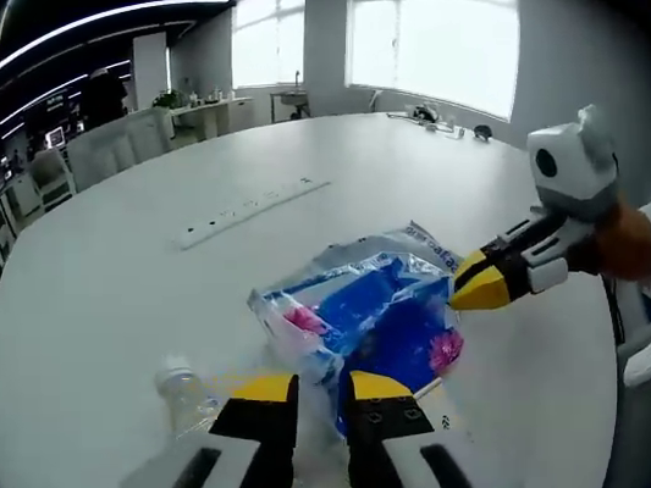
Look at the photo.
the spot at pixel (540, 242) camera range = 5.6 inches
the table at pixel (169, 178) observed depth = 20.1 inches
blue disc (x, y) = Not found
